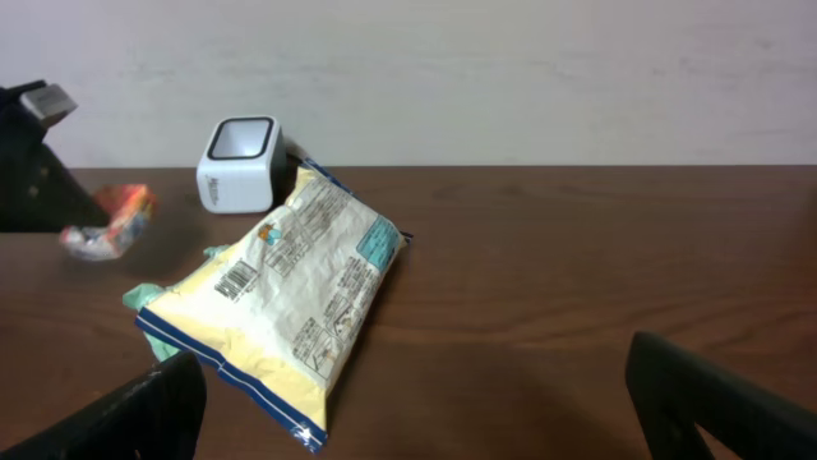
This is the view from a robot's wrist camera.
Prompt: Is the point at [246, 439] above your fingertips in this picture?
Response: No.

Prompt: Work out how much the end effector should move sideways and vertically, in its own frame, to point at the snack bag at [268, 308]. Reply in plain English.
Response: Aligning the claw with the snack bag at [268, 308] in the gripper's frame takes 8.6cm to the left and 8.2cm down.

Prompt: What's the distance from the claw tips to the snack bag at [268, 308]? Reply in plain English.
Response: From the fingertips, the distance to the snack bag at [268, 308] comes to 18.6cm.

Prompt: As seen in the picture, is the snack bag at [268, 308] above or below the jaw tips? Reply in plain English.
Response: The snack bag at [268, 308] appears above the jaw tips in the picture.

